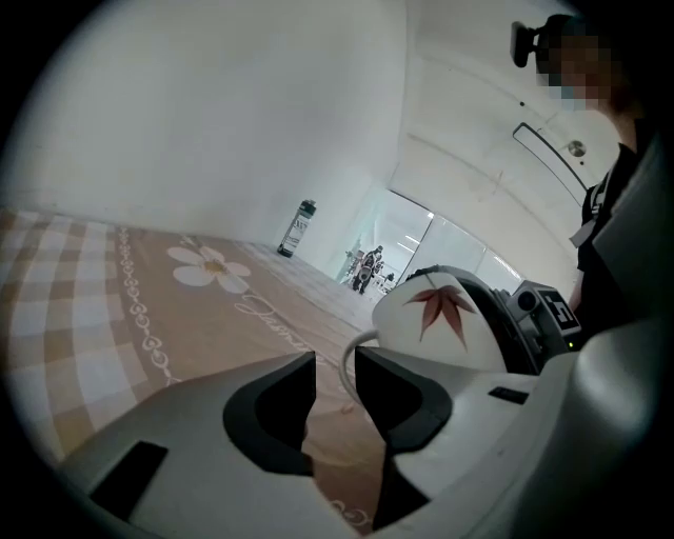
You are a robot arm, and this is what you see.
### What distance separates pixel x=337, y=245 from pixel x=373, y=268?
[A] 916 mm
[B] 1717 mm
[B] 1717 mm

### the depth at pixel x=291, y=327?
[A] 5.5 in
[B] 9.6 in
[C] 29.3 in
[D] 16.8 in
[B] 9.6 in

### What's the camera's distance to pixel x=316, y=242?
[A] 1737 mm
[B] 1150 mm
[B] 1150 mm

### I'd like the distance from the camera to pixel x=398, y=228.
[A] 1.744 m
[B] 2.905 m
[B] 2.905 m

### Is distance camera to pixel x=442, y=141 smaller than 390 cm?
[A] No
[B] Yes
[B] Yes

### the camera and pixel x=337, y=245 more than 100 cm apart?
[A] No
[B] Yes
[B] Yes

